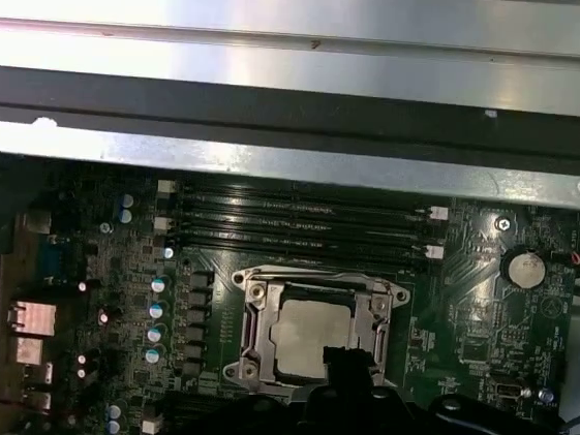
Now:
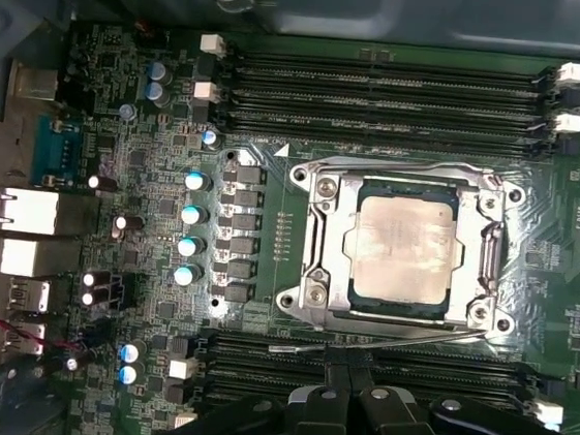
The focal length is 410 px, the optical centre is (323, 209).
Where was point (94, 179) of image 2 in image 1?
[83, 284]
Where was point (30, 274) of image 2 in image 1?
[38, 363]
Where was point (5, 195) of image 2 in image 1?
[17, 307]
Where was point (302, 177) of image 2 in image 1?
[240, 280]
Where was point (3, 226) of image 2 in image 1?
[17, 329]
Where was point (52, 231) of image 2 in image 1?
[53, 333]
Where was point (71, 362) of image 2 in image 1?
[71, 418]
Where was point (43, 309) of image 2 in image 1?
[49, 382]
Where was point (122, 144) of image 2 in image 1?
[103, 251]
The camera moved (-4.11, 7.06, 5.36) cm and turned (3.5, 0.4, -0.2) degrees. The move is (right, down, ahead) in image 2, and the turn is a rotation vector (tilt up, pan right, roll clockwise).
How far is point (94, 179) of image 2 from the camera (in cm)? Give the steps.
In image 1: (83, 284)
Lens distortion: small
Without the rotation = (83, 284) rotated by (-3.5, -0.4, 0.2) degrees = (76, 310)
Parallax in y = 310 − 179 = 131 px
Pixels from centre = 310 − 209 = 101 px
Depth = (focal length × move down − pixels from centre × move ahead) ÷ parallax = (410 × 7.06 − 101 × 5.36) ÷ 131 = (2894.6 − 541.36) ÷ 131 = 2353.24 ÷ 131 = 18.0 cm
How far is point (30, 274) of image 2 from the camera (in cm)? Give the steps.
In image 1: (38, 363)
Lens distortion: small
Without the rotation = (38, 363) rotated by (-3.5, -0.4, 0.2) degrees = (26, 392)
Parallax in y = 392 − 274 = 118 px
Pixels from centre = 392 − 209 = 183 px
Depth = (focal length × move down − pixels from centre × move ahead) ÷ parallax = (410 × 7.06 − 183 × 5.36) ÷ 118 = (2894.6 − 980.88) ÷ 118 = 1913.72 ÷ 118 = 16.2 cm
